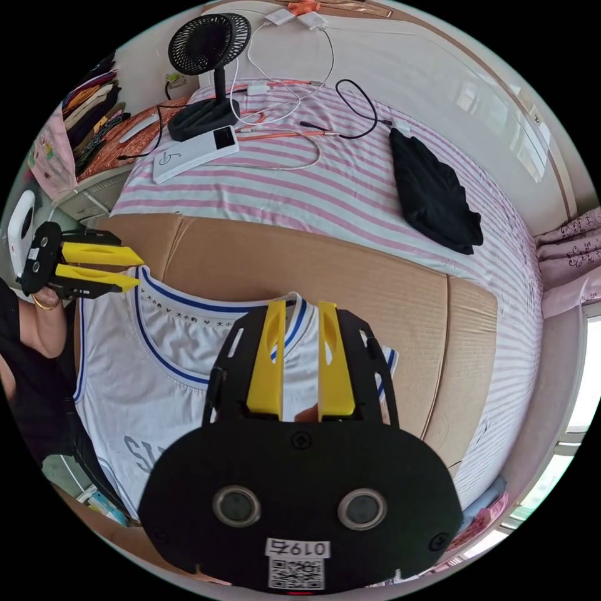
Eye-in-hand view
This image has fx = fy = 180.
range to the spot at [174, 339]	21.8 cm.
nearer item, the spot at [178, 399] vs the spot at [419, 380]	The spot at [178, 399].
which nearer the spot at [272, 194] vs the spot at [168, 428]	The spot at [168, 428].
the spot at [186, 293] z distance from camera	23.4 cm.
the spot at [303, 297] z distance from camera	26.3 cm.
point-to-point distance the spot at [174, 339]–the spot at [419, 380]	42.9 cm.
